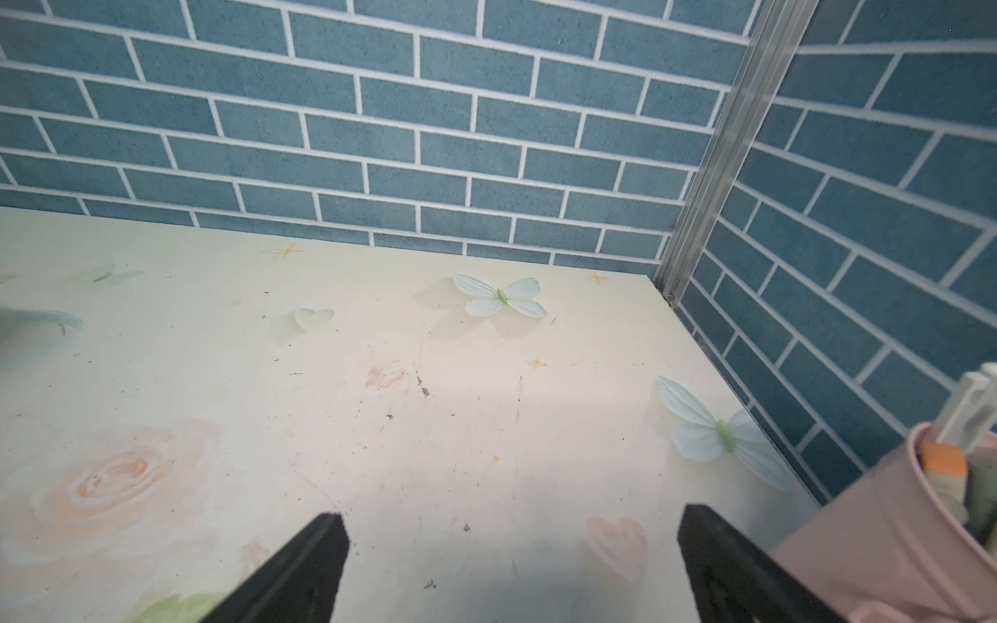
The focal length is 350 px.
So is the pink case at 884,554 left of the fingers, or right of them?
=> Right.
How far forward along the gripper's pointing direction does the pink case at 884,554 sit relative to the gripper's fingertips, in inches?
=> 0.7 in.
